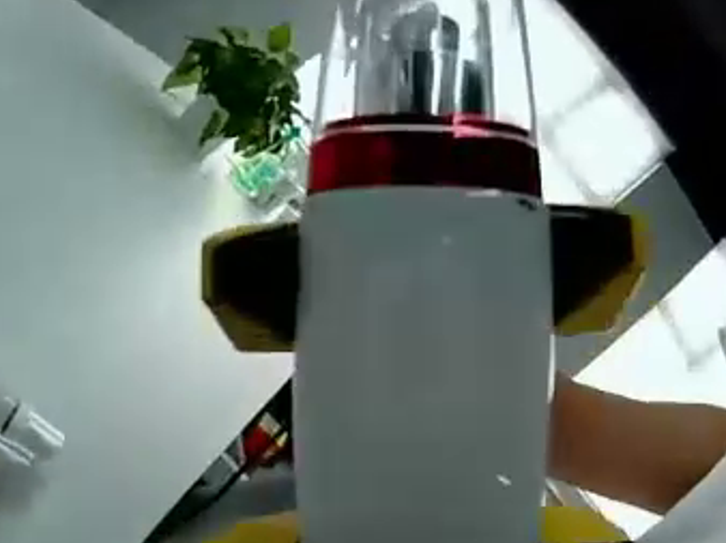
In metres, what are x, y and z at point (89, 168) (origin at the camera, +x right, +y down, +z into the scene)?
(-0.386, -0.148, 0.541)

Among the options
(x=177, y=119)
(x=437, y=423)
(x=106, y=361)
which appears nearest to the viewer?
(x=437, y=423)

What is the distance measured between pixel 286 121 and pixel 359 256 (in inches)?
43.90

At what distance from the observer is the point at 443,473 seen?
62mm

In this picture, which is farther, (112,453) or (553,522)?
(112,453)

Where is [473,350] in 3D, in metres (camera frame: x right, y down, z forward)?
(0.016, 0.011, 0.063)

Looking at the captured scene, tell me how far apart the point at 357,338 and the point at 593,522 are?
0.072 meters

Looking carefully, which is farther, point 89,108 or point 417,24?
point 89,108

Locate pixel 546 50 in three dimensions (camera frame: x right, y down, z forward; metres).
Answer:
(1.063, -1.360, 2.345)

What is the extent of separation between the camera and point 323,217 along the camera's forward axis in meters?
0.071

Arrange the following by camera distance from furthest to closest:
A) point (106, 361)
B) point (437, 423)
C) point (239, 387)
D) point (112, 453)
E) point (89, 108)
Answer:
point (89, 108) > point (239, 387) > point (106, 361) > point (112, 453) > point (437, 423)

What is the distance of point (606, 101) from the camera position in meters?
2.331

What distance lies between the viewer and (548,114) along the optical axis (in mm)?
2376

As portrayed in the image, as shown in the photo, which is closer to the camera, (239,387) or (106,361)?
(106,361)

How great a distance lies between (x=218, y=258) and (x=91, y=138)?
0.698m

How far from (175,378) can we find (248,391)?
0.125m

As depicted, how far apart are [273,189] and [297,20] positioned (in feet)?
5.505

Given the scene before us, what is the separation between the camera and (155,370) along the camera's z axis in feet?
1.341

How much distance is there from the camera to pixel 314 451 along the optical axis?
2.72 inches

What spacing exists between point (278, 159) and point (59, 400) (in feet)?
3.606

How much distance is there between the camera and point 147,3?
2.374 m

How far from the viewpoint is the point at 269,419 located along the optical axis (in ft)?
2.384

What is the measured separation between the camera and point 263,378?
1.944 feet
